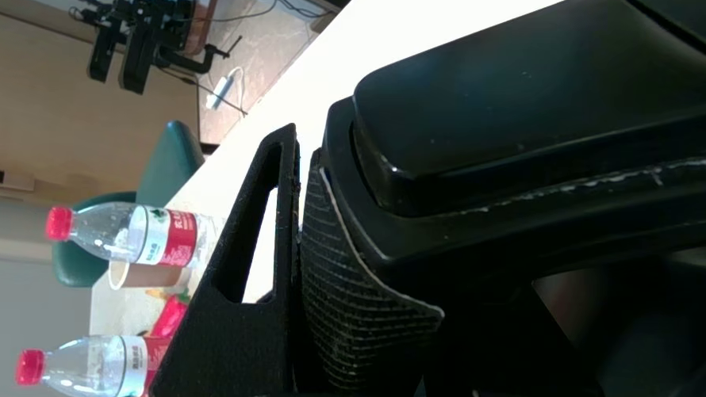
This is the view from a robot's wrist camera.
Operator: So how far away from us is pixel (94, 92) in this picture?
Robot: It's roughly 99.7 inches from the lens.
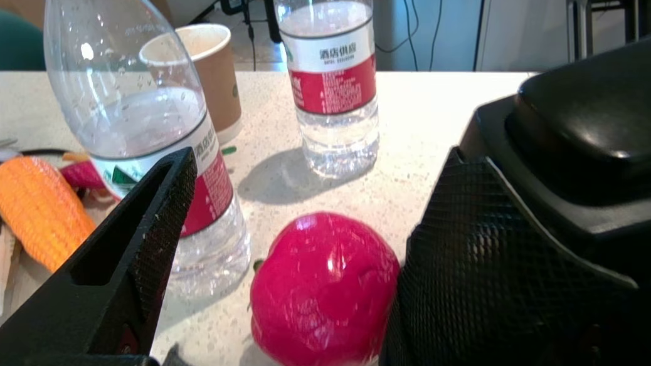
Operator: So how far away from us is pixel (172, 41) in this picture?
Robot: It's roughly 7.2 inches from the lens.
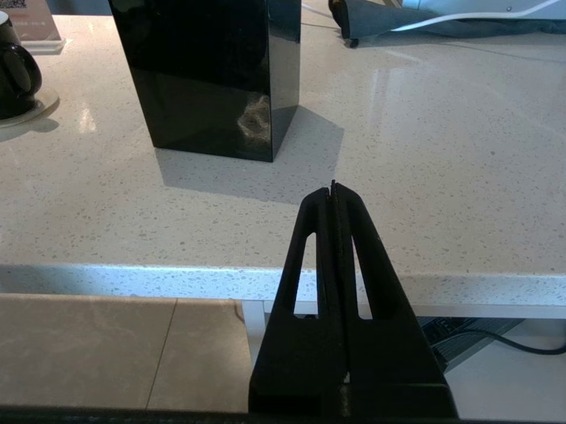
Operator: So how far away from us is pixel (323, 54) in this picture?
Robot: It's roughly 22.3 inches from the lens.
